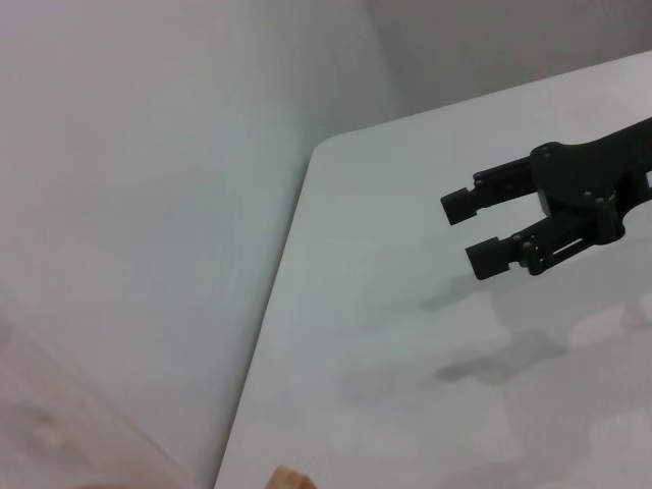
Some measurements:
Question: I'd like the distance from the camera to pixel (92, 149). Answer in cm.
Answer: 37.8 centimetres.

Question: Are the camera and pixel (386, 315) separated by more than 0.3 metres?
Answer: Yes.

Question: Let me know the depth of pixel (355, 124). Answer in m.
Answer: 0.851 metres.

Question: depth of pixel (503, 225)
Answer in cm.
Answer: 50.5 centimetres.

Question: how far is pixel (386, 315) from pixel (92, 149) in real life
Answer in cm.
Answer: 24.0 centimetres.

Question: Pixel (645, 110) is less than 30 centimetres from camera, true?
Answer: No.

